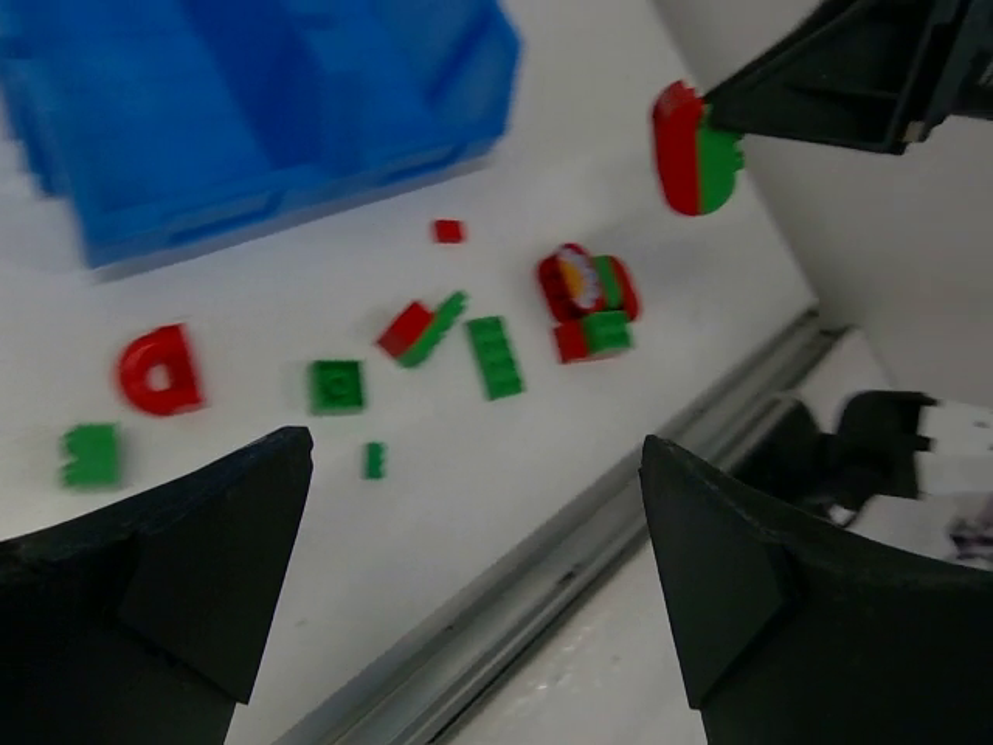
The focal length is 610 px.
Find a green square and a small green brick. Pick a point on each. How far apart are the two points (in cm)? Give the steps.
Green square: pixel (335, 379), depth: about 38.5 cm
Small green brick: pixel (90, 446), depth: about 29.7 cm
Offset in the image plane: about 10.4 cm
Depth offset = 38.5 - 29.7 = 8.8 cm
Distance = sqrt(offset in the image plane^2 + depth offset^2) = sqrt(10.4^2 + 8.8^2) = 13.6 cm
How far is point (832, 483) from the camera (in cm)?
52.1
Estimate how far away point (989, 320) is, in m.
0.669
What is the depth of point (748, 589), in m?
0.086
